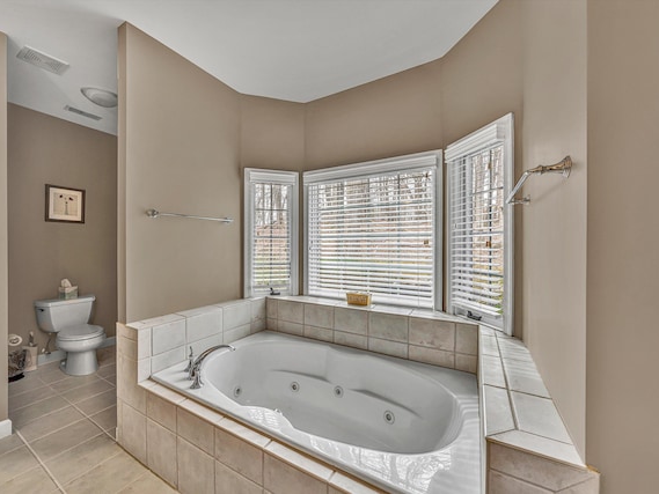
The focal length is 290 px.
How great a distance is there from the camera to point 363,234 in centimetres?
249

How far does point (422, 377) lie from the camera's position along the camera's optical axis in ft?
5.70

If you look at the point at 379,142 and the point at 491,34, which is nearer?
the point at 491,34

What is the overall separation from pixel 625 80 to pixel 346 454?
4.60 feet

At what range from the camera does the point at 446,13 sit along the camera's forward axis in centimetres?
173

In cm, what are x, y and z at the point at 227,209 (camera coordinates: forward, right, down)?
(250, -89, -32)

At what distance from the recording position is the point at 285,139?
2757 millimetres

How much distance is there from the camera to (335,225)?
2.63 metres

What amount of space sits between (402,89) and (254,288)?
212cm

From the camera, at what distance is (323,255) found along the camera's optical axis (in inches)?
106

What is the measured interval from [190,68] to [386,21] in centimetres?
150

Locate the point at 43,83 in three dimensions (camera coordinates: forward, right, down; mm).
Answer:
(2379, -2386, -1362)

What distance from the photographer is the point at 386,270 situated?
2368mm

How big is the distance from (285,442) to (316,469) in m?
0.18

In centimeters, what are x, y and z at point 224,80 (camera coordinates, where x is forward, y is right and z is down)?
(247, -91, -144)

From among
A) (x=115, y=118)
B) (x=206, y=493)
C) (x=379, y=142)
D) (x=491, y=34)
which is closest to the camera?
(x=206, y=493)

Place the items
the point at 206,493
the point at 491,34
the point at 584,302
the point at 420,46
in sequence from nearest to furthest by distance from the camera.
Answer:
the point at 584,302, the point at 206,493, the point at 491,34, the point at 420,46

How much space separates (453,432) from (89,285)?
12.5 ft

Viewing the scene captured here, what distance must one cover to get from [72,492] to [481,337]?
2.28 m

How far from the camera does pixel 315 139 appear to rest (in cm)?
274

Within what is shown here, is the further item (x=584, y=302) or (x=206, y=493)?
(x=206, y=493)

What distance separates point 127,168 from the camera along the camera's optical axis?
5.89 feet

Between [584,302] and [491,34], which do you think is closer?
[584,302]
